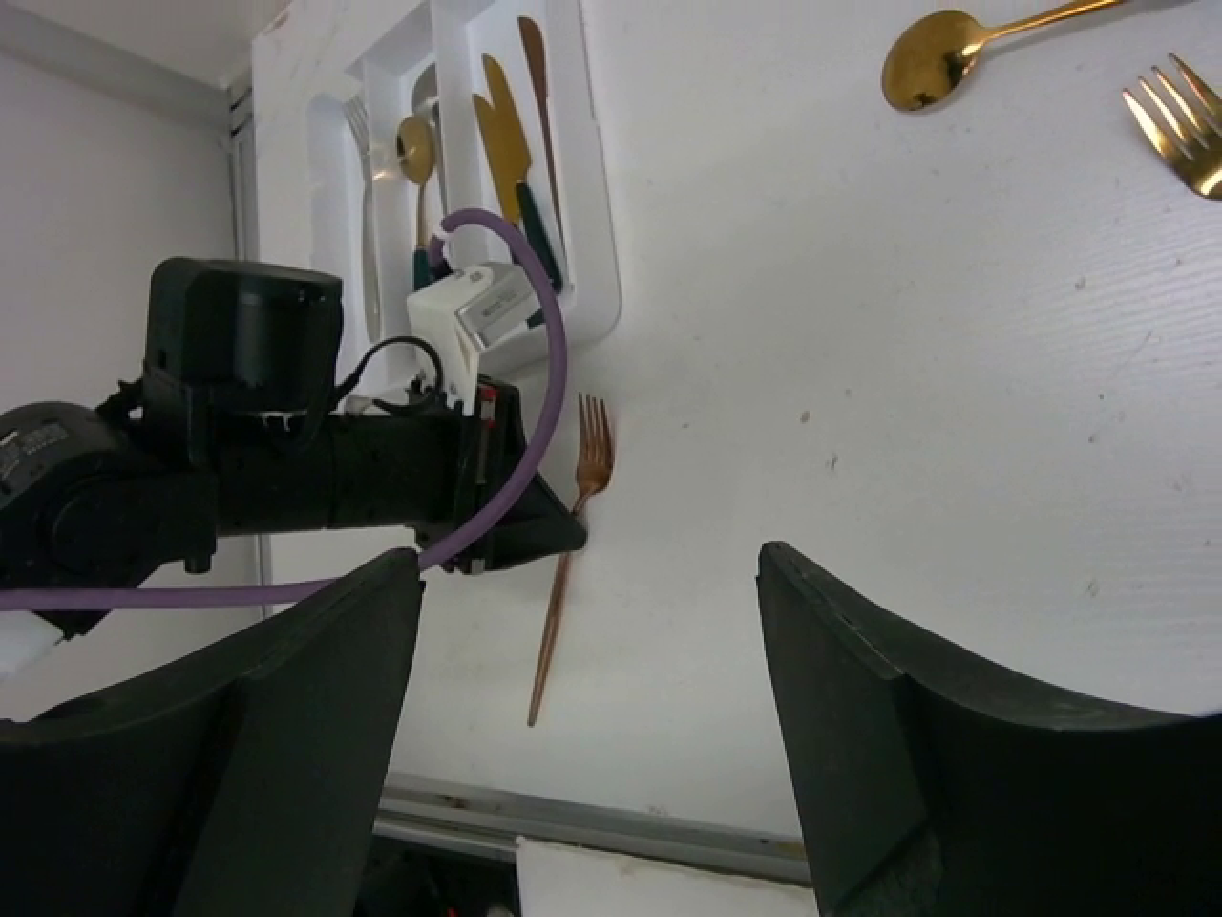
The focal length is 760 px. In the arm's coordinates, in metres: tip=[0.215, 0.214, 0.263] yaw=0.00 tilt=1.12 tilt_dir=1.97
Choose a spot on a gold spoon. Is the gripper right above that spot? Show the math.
Gold spoon: at (934, 58)
Where the gripper would land: (947, 548)
Offset right in the picture ≈ 0.012 m
Offset up in the picture ≈ 0.222 m
Picture right, in the arm's axes = (cos(yaw), sin(yaw)) = (cos(0.00), sin(0.00)) = (1.000, 0.000)
Picture up, in the arm's axes = (-sin(yaw), cos(yaw)) = (0.000, 1.000)
Move = offset right × picture right + offset up × picture up = 0.012 × (1.000, 0.000) + 0.222 × (0.000, 1.000) = (0.012, 0.222) m
Goal = tip + move = (0.215, 0.214) + (0.012, 0.222) = (0.227, 0.436) m
Distance to move = √(0.012² + 0.222²) = 0.222 m
Lined up (within 0.02 m)? 0.222 ≥ 0.02, so no
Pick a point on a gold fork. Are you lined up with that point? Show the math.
Gold fork: at (1184, 128)
Where the gripper would land: (947, 548)
Offset right in the picture ≈ 0.098 m
Offset up in the picture ≈ 0.158 m
Picture right, in the arm's axes = (cos(yaw), sin(yaw)) = (cos(0.00), sin(0.00)) = (1.000, 0.000)
Picture up, in the arm's axes = (-sin(yaw), cos(yaw)) = (0.000, 1.000)
Move = offset right × picture right + offset up × picture up = 0.098 × (1.000, 0.000) + 0.158 × (0.000, 1.000) = (0.098, 0.158) m
Goal = tip + move = (0.215, 0.214) + (0.098, 0.158) = (0.313, 0.372) m
Distance to move = √(0.098² + 0.158²) = 0.186 m
Lined up (within 0.02 m)? 0.186 ≥ 0.02, so no
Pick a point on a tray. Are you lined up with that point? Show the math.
Tray: at (596, 230)
Where the gripper would land: (947, 548)
Offset right in the picture ≈ -0.181 m
Offset up in the picture ≈ 0.190 m
Picture right, in the arm's axes = (cos(yaw), sin(yaw)) = (cos(0.00), sin(0.00)) = (1.000, 0.000)
Picture up, in the arm's axes = (-sin(yaw), cos(yaw)) = (0.000, 1.000)
Move = offset right × picture right + offset up × picture up = -0.181 × (1.000, 0.000) + 0.190 × (0.000, 1.000) = (-0.181, 0.190) m
Goal = tip + move = (0.215, 0.214) + (-0.181, 0.190) = (0.034, 0.404) m
Distance to move = √((-0.181)² + 0.190²) = 0.262 m
Lined up (within 0.02 m)? 0.262 ≥ 0.02, so no
